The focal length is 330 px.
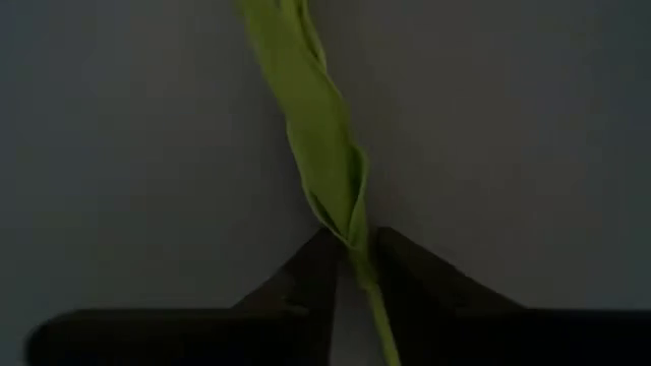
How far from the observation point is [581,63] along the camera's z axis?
11.1 centimetres

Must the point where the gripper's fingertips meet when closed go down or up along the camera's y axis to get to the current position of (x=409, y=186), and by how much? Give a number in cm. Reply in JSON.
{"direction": "up", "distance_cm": 1.9}

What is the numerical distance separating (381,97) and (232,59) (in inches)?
1.87

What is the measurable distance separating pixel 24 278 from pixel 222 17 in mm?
96

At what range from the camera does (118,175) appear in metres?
0.097

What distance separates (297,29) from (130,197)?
2.72 inches

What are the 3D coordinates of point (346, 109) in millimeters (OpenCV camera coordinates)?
(5, -23, 96)

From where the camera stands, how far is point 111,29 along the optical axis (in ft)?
0.315

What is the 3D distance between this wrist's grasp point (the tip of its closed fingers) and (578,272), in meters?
0.077

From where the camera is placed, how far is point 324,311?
74mm

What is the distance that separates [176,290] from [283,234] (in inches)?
1.42

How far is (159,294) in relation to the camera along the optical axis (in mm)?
98

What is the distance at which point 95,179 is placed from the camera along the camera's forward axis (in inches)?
3.78

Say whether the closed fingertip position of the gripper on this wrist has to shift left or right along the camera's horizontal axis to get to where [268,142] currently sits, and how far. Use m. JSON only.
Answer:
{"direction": "left", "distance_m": 0.028}

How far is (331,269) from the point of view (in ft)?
0.267

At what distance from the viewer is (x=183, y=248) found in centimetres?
9.9

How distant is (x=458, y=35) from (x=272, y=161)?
73 millimetres

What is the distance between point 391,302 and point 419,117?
0.189ft

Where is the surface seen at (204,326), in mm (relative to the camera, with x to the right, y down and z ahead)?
(-13, 15, 35)

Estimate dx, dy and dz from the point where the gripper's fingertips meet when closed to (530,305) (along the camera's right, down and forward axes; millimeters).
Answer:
(59, 21, 1)

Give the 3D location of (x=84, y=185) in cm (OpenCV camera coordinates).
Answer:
(-7.1, 0.0, 9.6)

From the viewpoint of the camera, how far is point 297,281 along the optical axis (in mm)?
68
